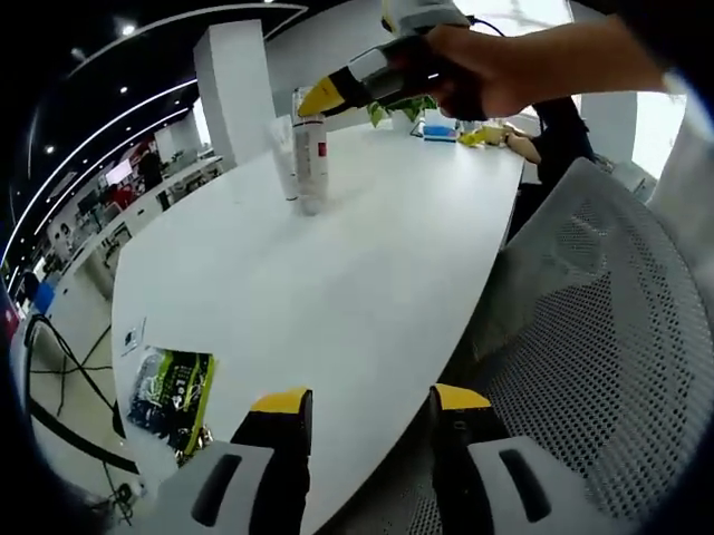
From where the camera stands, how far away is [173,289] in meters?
0.30

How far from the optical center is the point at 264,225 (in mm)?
398

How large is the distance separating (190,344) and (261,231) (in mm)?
237

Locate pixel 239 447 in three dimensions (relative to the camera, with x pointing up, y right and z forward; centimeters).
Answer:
(-5.4, -4.2, 5.5)

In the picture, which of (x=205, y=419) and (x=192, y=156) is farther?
(x=192, y=156)

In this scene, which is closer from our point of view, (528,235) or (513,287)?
(513,287)

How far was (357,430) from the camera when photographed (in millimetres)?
151

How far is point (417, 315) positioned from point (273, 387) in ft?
0.49

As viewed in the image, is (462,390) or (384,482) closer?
(462,390)

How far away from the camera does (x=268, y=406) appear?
84 millimetres

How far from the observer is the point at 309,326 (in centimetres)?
22.7

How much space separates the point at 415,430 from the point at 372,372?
0.06 meters

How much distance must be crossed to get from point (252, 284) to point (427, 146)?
0.77m

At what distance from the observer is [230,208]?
0.50m

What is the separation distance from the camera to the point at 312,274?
0.928 ft

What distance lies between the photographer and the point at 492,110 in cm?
15.3

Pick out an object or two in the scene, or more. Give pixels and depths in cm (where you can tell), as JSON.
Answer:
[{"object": "white tube", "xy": [283, 155], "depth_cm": 33.2}, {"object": "upright clear bottle", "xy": [311, 157]}, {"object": "white mesh chair", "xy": [591, 333]}]

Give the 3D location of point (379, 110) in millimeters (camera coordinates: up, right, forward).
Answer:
(888, 63, 982)
